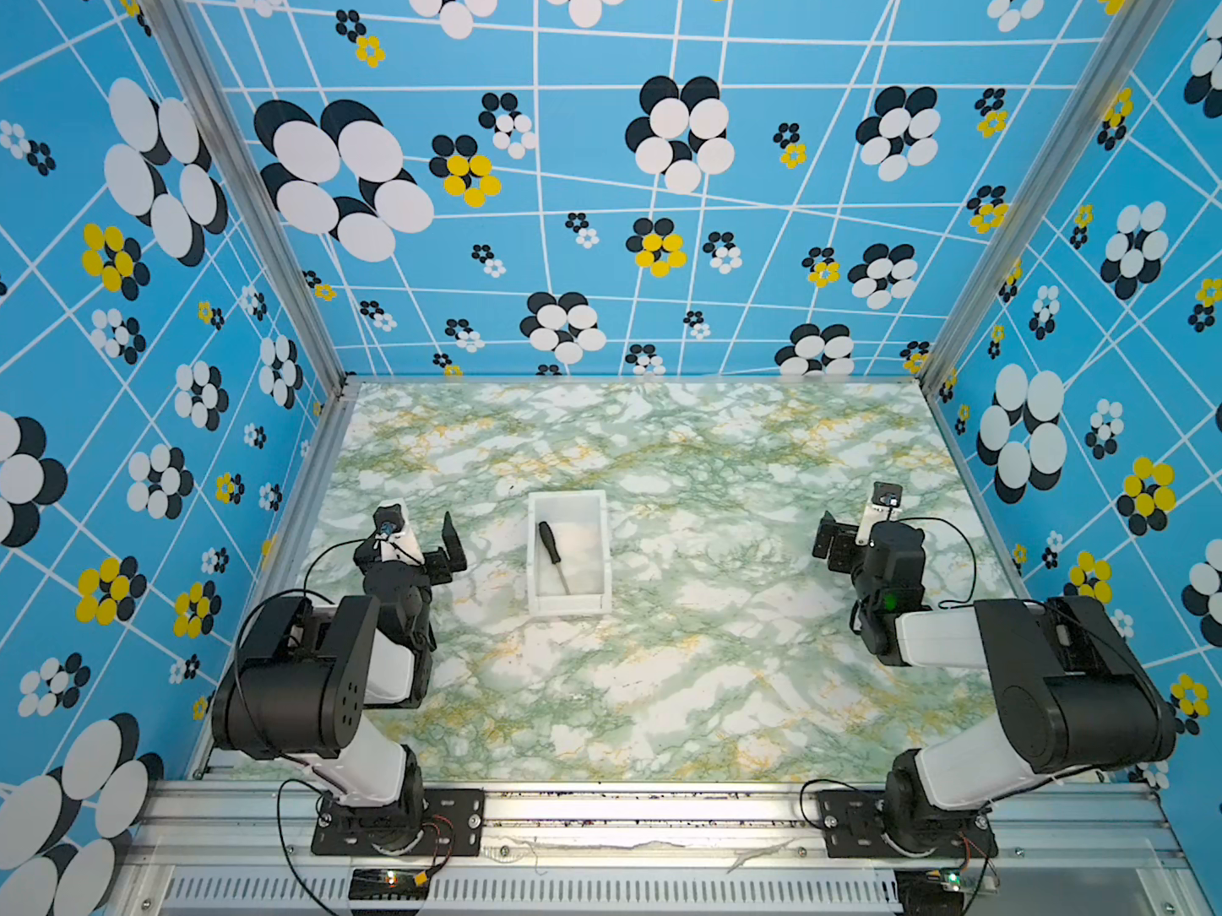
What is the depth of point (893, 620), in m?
0.70
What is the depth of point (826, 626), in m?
0.91
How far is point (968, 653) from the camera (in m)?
0.58
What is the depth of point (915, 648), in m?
0.66
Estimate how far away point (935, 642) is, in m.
0.63
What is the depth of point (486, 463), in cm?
110.1
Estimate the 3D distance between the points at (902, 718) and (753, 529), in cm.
32.9
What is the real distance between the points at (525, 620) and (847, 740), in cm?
46.3
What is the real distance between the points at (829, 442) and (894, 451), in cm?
11.2
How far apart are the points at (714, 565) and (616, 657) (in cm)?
21.5
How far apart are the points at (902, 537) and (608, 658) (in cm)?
42.3
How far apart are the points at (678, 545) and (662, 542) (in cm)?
2.6
